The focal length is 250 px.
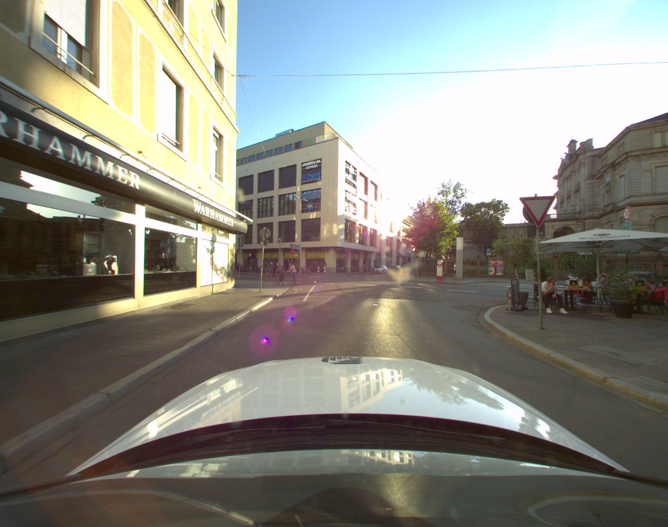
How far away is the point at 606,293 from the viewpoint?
7.32 m

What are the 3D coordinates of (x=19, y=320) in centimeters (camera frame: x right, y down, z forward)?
(-542, 98, 425)

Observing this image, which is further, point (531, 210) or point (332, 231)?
point (332, 231)

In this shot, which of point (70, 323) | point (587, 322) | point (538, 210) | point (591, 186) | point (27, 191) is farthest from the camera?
point (591, 186)

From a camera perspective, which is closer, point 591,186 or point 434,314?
point 434,314

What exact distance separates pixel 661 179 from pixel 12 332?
149 feet

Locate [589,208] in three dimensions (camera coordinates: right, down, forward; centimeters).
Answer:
(3385, -721, 3376)

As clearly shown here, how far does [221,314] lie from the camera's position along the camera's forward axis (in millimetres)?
7249

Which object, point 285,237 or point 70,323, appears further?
point 285,237

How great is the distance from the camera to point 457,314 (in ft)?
26.4

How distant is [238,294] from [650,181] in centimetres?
4093

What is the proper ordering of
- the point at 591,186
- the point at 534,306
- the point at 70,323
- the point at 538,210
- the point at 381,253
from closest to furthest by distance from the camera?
the point at 70,323 → the point at 538,210 → the point at 534,306 → the point at 591,186 → the point at 381,253

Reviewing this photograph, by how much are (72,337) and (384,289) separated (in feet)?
41.6

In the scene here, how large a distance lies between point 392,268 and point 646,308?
42.0 meters

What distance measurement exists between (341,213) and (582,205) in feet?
110

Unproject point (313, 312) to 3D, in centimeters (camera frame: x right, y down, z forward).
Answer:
(-78, 156, 788)

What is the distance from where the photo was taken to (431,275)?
30.6 metres

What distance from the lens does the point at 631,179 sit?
1051 inches

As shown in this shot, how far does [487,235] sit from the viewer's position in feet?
204

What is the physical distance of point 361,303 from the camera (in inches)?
374

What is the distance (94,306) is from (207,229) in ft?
23.8

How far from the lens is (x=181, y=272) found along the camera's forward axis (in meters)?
9.83

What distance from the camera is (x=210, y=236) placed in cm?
1097
